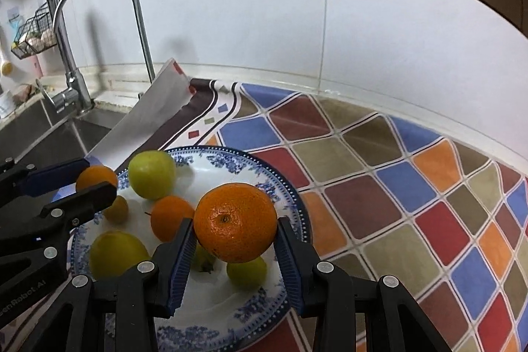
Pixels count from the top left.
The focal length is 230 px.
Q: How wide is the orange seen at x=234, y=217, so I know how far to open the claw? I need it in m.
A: 0.040m
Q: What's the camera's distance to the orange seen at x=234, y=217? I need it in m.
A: 0.104m
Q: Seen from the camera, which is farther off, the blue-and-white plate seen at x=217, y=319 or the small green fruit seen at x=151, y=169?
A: the small green fruit
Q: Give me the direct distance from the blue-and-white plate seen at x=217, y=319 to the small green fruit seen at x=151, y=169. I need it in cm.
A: 13.7cm
